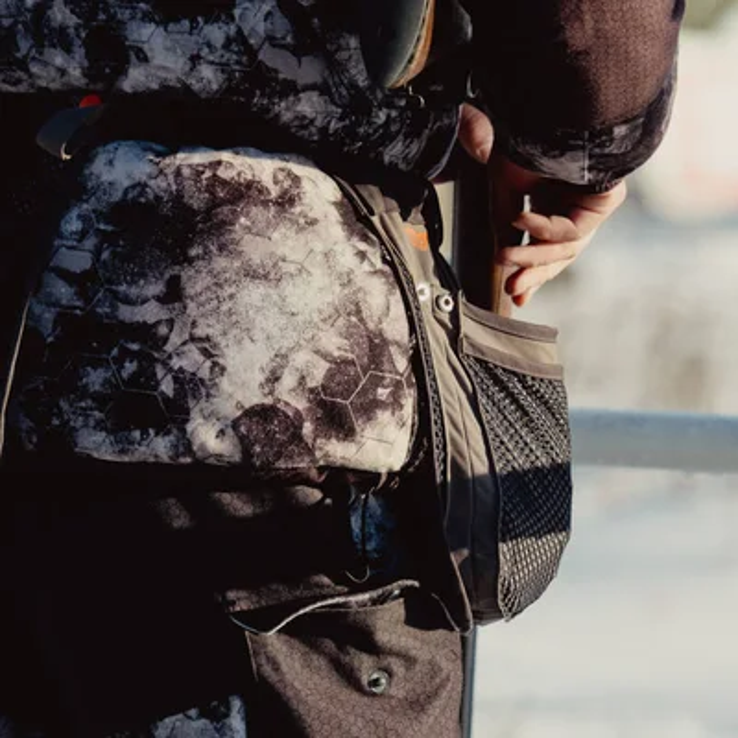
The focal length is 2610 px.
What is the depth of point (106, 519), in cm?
159.1
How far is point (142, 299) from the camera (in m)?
1.550
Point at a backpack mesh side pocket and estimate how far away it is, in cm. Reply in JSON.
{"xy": [523, 451], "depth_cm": 168.0}
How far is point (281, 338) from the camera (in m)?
1.558
